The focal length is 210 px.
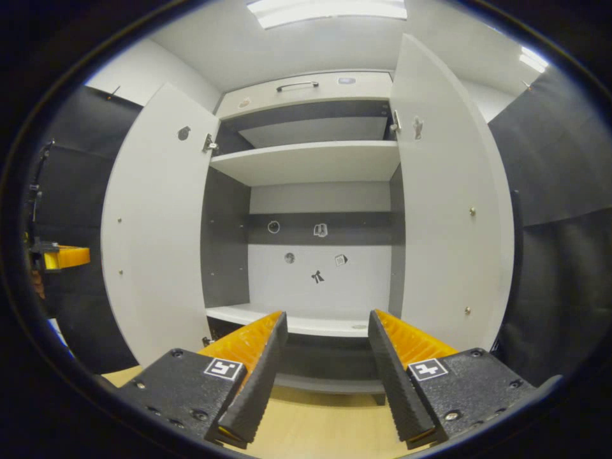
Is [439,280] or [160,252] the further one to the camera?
[160,252]

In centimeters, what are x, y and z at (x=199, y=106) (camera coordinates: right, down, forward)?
(-32.5, -40.8, 43.5)

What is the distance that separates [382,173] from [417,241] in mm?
329

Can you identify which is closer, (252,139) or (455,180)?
(455,180)

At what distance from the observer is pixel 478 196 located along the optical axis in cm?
10.9

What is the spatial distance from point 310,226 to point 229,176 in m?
0.329

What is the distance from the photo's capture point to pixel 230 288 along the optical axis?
61.8cm

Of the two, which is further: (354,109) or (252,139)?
(252,139)

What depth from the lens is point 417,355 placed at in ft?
0.236

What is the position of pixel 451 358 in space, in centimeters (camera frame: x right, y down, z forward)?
(6.2, 6.5, 5.5)

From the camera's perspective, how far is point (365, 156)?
16.94 inches

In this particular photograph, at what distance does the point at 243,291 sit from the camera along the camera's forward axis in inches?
27.29

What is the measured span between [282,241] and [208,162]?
38.7cm

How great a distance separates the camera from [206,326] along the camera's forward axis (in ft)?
1.513

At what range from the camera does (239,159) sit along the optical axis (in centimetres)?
47.0

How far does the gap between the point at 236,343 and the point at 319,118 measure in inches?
23.42

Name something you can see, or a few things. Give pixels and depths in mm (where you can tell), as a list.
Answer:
- light wooden floor (325,427)
- shoe cabinet (306,162): 494 mm
- bar handle (298,85): 441 mm

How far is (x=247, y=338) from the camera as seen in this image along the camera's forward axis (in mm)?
104
